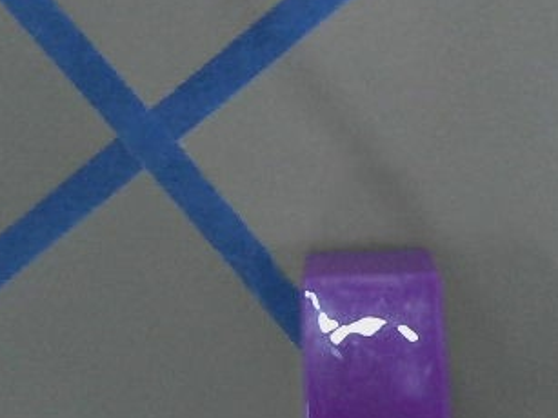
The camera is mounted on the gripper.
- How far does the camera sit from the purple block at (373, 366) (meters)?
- 0.180 meters
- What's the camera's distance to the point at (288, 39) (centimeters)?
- 19.6 centimeters
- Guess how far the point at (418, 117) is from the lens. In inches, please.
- 7.8 inches
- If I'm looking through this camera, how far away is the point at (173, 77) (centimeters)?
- 20.0 centimeters
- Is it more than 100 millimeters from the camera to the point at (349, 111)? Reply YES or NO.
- YES
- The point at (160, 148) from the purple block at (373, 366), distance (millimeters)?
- 72 millimeters
